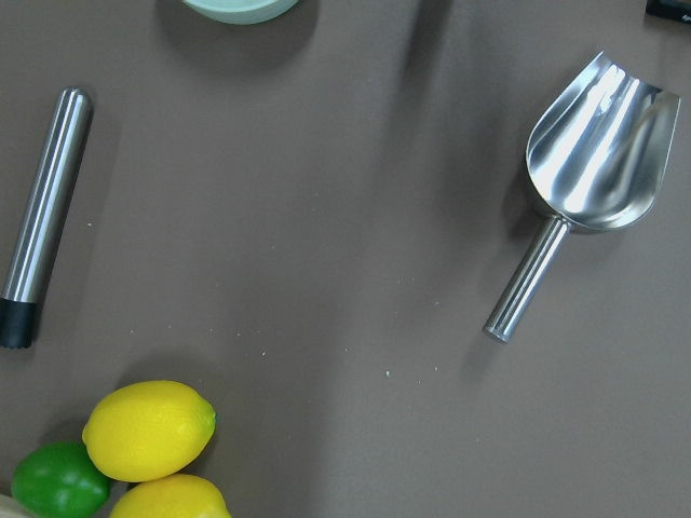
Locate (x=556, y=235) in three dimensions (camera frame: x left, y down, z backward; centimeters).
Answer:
(-14.5, -1.5, -34.2)

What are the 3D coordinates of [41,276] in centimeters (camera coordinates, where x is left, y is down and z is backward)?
(23.8, 1.5, -38.8)

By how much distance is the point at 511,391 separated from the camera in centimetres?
37.9

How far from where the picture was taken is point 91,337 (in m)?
0.395

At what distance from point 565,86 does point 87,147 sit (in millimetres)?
389

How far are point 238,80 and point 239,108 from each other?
0.024 meters

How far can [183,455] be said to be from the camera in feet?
1.125

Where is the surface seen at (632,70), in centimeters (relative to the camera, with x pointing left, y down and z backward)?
(-22.8, -14.8, -39.5)

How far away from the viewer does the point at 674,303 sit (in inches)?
14.94

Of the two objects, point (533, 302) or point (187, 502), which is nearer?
point (187, 502)

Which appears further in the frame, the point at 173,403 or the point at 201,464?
the point at 201,464

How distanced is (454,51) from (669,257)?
233mm

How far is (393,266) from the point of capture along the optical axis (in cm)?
39.0

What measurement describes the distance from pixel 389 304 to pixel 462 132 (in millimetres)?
149

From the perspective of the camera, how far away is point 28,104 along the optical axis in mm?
412

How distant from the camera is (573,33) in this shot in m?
0.399

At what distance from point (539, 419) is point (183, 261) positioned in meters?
0.302

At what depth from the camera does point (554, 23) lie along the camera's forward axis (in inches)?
15.74

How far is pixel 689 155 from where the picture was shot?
38.9 cm

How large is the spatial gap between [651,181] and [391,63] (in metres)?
0.214

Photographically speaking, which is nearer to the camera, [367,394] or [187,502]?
[187,502]
